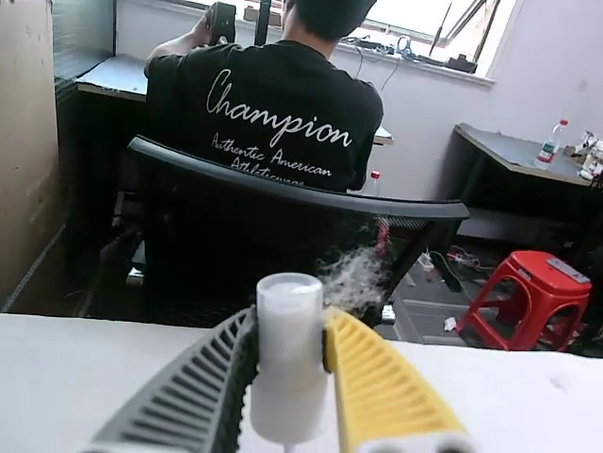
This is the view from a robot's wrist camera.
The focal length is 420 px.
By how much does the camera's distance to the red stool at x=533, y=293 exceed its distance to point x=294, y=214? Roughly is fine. 104 cm
